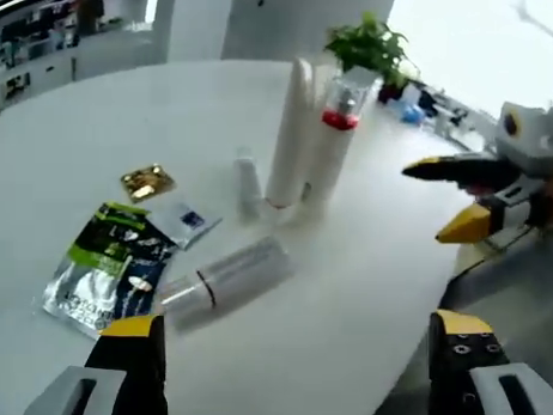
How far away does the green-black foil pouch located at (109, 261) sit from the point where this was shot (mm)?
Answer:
approx. 206 mm
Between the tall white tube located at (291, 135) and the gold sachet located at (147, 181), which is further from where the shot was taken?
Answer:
the gold sachet
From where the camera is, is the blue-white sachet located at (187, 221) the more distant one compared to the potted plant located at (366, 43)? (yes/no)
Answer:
no
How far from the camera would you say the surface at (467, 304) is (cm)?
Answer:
approx. 23.1 cm
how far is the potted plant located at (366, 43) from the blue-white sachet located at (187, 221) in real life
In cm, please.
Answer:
approx. 94.9 cm
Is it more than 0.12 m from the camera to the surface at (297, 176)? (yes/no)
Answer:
yes
